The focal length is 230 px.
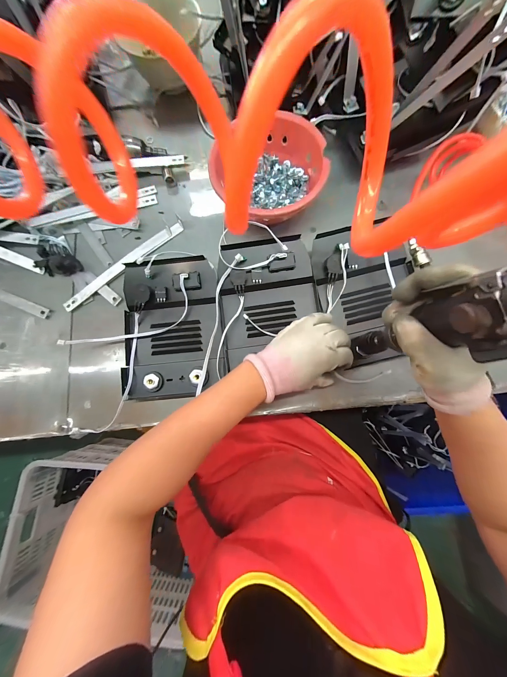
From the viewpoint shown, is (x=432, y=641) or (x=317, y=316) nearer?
(x=432, y=641)

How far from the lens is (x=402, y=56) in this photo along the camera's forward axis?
361 mm

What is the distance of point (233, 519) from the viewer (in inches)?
14.63

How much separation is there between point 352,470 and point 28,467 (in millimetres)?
1027

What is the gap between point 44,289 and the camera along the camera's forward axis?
403 mm

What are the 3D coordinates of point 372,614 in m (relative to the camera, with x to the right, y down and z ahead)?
(0.094, 0.218, 0.184)

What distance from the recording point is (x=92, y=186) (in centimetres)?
8.4

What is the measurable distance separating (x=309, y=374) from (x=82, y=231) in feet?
1.502

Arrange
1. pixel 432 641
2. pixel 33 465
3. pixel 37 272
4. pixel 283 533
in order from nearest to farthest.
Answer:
pixel 432 641
pixel 283 533
pixel 37 272
pixel 33 465

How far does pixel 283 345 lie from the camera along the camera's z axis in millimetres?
299

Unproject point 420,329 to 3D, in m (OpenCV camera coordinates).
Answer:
(0.128, -0.007, 0.178)

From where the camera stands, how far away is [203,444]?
0.265 m

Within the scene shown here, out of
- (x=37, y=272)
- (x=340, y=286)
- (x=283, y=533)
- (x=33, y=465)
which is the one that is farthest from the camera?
(x=33, y=465)

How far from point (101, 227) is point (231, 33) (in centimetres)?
37.7

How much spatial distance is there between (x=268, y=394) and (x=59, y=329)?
378 millimetres

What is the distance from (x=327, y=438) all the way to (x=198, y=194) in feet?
1.730

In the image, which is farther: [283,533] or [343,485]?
[343,485]

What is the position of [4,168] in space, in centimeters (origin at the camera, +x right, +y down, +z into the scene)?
(-39.4, -26.9, 36.8)

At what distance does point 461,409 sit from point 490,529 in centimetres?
16.7

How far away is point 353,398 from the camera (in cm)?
35.3

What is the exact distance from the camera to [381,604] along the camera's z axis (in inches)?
7.44

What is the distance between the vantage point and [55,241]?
0.390 meters

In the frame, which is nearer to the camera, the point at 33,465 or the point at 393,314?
the point at 393,314
